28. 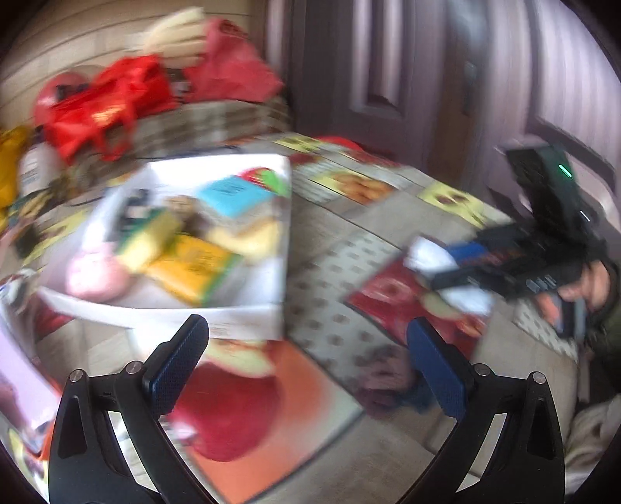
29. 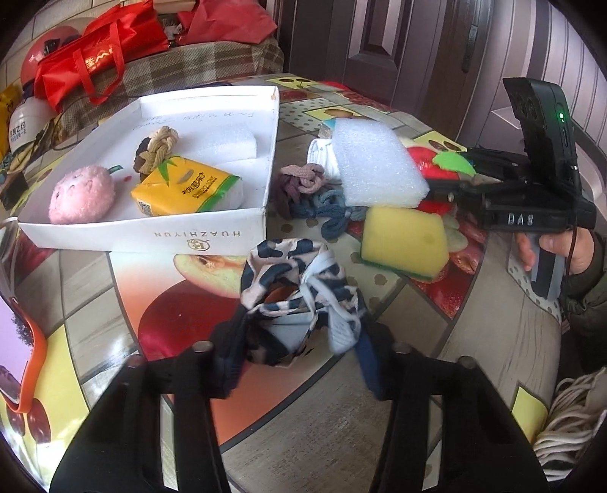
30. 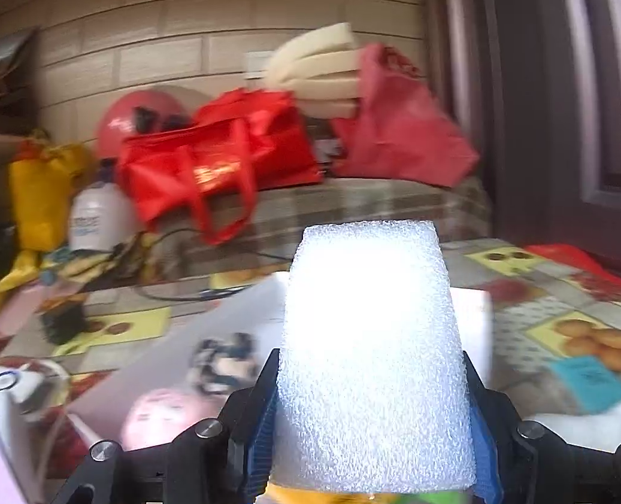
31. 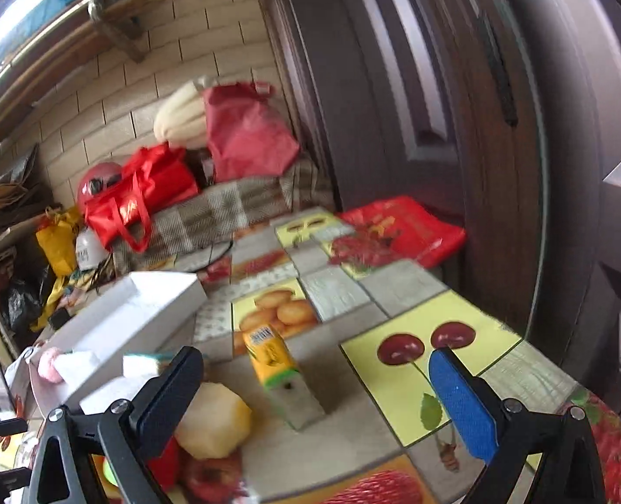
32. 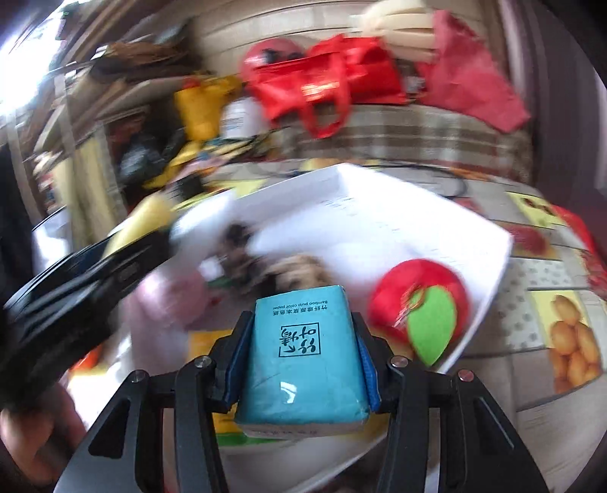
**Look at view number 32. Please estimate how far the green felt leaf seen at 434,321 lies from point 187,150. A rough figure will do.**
It comes to 92 centimeters.

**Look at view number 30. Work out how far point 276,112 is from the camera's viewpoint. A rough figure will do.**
Depth: 71 centimeters.

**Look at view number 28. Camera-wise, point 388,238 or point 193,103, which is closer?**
Going with point 388,238.

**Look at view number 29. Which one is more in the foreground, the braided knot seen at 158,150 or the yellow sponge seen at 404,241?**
Pretty sure it's the yellow sponge.

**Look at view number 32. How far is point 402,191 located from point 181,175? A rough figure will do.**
I get 85 centimeters.

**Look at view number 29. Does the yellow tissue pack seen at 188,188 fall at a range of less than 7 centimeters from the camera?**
no

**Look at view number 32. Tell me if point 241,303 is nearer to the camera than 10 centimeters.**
no

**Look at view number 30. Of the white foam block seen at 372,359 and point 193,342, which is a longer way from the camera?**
Point 193,342 is the farther one.

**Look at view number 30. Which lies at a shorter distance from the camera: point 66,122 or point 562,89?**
Point 562,89.

